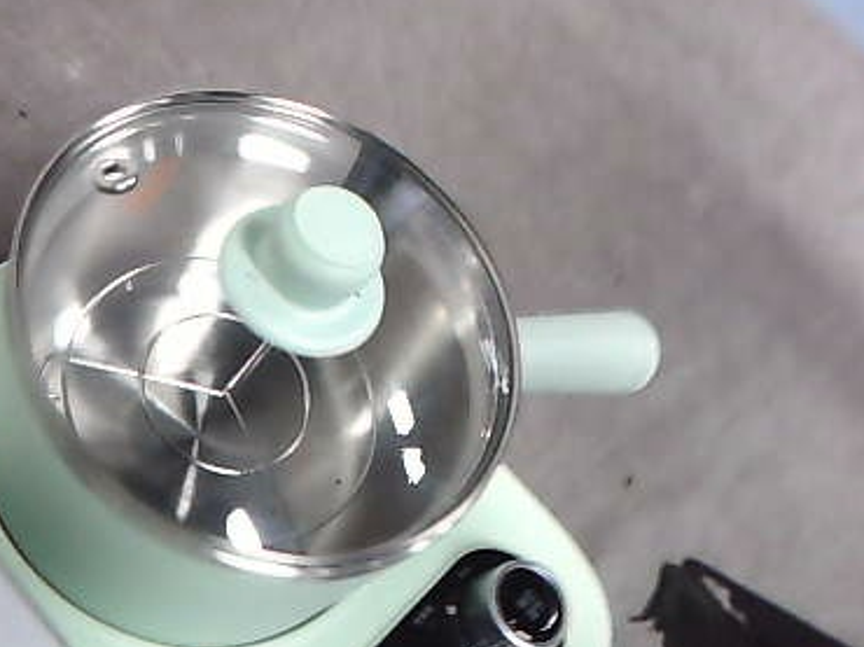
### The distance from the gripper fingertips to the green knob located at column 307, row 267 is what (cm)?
16.2 cm

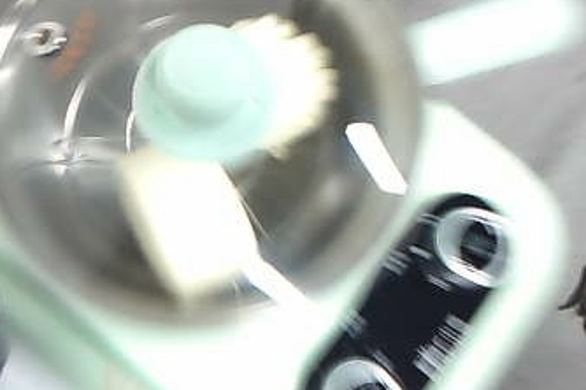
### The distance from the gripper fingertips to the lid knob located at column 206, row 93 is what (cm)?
11.8 cm

